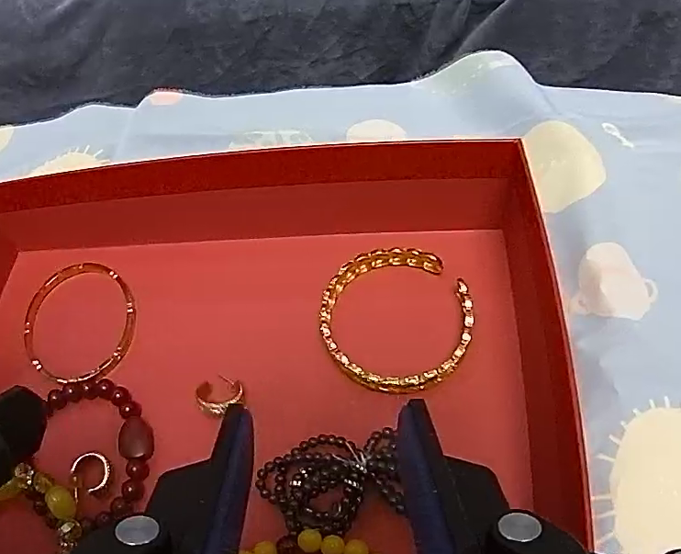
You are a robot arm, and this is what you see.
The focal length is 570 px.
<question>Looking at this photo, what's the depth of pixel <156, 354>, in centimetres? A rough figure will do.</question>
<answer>22 centimetres.</answer>
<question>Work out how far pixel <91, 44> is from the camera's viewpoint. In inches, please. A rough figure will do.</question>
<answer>27 inches or so.</answer>
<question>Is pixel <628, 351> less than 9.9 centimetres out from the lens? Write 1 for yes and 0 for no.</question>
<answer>0</answer>
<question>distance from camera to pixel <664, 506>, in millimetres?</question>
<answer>158 millimetres from the camera.</answer>
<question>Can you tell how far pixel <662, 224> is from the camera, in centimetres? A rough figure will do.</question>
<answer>I'd say 23 centimetres.</answer>
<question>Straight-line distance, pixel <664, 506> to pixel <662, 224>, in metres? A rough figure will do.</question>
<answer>0.13 metres or so.</answer>
